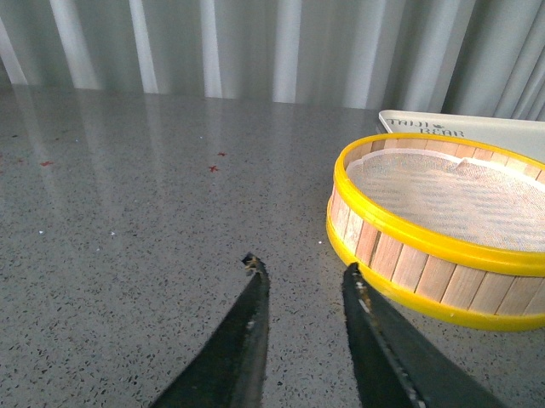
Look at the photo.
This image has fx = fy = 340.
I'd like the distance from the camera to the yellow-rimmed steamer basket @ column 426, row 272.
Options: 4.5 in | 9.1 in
9.1 in
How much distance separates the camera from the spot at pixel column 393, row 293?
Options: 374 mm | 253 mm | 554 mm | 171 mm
253 mm
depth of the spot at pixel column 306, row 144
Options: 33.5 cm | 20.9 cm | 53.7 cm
53.7 cm
